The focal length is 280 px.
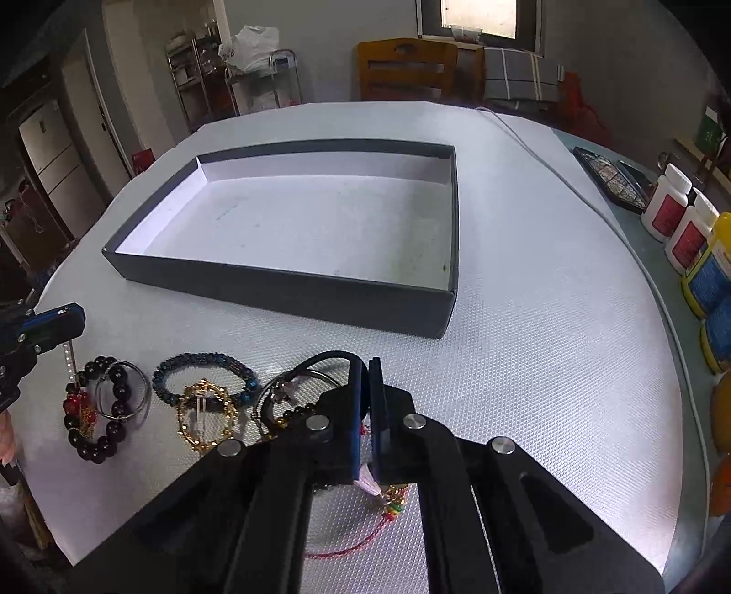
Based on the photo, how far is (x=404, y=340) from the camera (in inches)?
5.96

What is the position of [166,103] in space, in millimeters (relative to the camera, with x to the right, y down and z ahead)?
(-1665, -1672, 1509)

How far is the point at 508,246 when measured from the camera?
0.190 meters

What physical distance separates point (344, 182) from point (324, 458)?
240mm

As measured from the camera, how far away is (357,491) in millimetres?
105

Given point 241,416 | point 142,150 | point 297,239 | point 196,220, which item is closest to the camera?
point 241,416

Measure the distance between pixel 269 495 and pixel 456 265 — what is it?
11.6cm

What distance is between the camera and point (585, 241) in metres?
0.189

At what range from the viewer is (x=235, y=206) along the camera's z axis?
0.248m

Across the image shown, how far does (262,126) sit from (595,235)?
535mm

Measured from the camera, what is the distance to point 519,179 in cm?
25.0

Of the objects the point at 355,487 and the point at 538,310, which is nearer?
the point at 355,487

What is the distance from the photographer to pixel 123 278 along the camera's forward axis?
0.691 ft

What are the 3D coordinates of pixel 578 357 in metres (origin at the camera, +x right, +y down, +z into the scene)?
(0.132, 0.035, 0.131)

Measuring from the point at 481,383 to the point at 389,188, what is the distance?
0.183 metres

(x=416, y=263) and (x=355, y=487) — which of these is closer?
(x=355, y=487)

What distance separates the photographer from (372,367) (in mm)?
111

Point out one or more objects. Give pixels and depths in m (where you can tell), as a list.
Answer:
- shallow black box (293, 292): 0.144 m
- pink tassel (367, 479)
- dark bead bracelet (97, 411)
- thin silver bangle (125, 389)
- gold chain bracelet (206, 413)
- dark blue beaded bracelet (206, 363)
